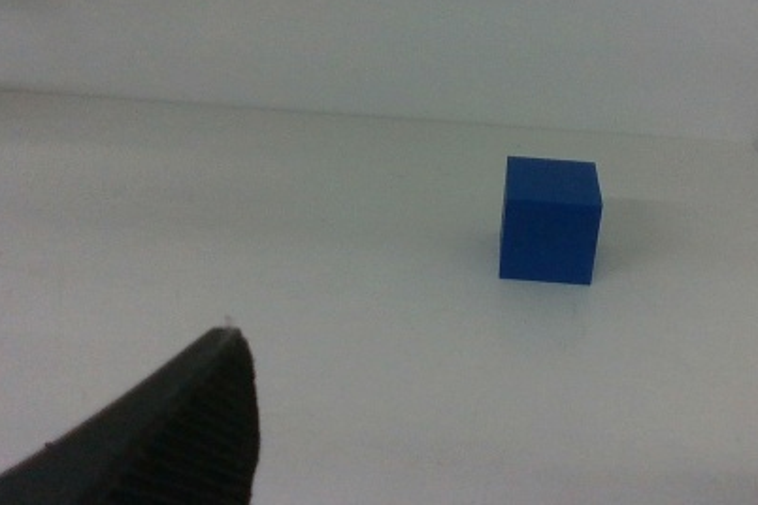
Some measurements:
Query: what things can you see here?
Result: a blue cube on a pale surface, with a dark gripper finger at the lower left.
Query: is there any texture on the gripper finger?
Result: yes, it has a row of fine ridges along one side.
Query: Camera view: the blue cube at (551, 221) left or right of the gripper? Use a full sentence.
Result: The side of the gripper that the blue cube at (551, 221) is on is the right.
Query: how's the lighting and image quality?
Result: it's a bit dim and grainy, with soft shadows.
